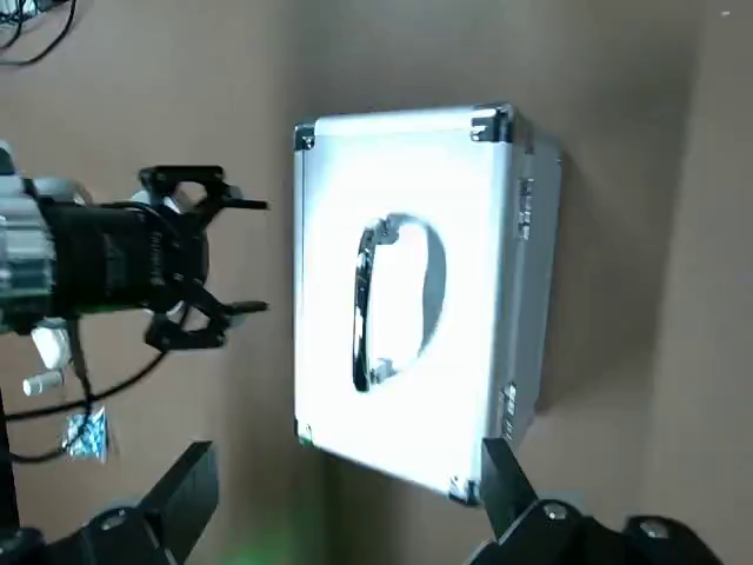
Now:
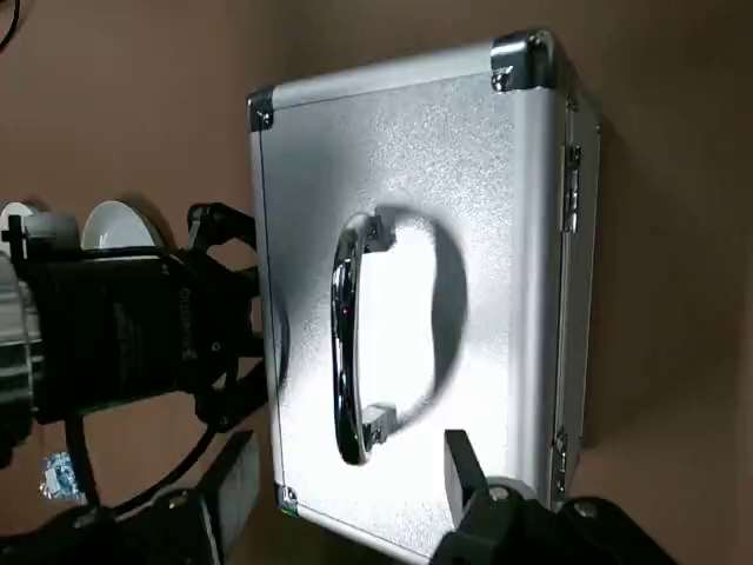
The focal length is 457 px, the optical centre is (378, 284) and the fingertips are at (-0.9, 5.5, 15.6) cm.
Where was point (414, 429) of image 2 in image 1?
[405, 375]
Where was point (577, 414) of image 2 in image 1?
[531, 378]
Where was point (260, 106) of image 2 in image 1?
[305, 132]
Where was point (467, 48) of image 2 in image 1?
[456, 109]
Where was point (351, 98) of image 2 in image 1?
[373, 135]
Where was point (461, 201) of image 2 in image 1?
[447, 214]
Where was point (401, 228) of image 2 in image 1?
[404, 230]
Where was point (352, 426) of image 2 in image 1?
[363, 366]
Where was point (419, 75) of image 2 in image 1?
[422, 124]
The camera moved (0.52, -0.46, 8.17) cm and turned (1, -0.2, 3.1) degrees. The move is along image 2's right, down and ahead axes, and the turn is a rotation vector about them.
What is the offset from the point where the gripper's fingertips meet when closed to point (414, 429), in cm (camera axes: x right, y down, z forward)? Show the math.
In image 1: (405, 375)
Lens distortion: small
With the camera's turn undone = (405, 375) rotated by (-1, 0.2, -3.1) degrees = (412, 382)
Shift in y = 382 - 429 = -47 px
Pixels from centre = 382 - 284 = 98 px
Depth = (focal length * move down - pixels from centre * move ahead) / shift = (457 * (-0.46) - 98 * 8.17) / (-47) = (-210.22 - 800.66) / (-47) = -1010.88 / (-47) = 21.5 cm
Right of the camera = (x - centre x) * depth / focal length = (414 - 378) * 21.5 / 457 = 1.7 cm
Down from the camera = (y - centre y) * depth / focal length = (429 - 284) * 21.5 / 457 = 6.8 cm
Offset = (right, down, depth) - fingertips = (1.7, 6.8, 21.5) - (-0.9, 5.5, 15.6) = (2.6, 1.3, 5.9) cm
If I closed now, would that point be between the fingertips? no
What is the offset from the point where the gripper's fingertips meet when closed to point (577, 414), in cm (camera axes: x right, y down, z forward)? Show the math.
In image 1: (531, 378)
Lens distortion: small
With the camera's turn undone = (531, 378) rotated by (-1, 0.2, -3.1) degrees = (538, 378)
Shift in x = 538 - 577 = -39 px
Pixels from centre = 538 - 378 = 160 px
Depth = (focal length * move right - pixels from centre * move ahead) / shift = (457 * 0.52 - 160 * 8.17) / (-39) = (237.64 - 1307.2) / (-39) = -1069.56 / (-39) = 27.4 cm
Right of the camera = (x - centre x) * depth / focal length = (577 - 378) * 27.4 / 457 = 11.9 cm
Down from the camera = (y - centre y) * depth / focal length = (414 - 284) * 27.4 / 457 = 7.8 cm
Offset = (right, down, depth) - fingertips = (11.9, 7.8, 27.4) - (-0.9, 5.5, 15.6) = (12.8, 2.3, 11.8) cm
If I closed now, would that point be between the fingertips? no
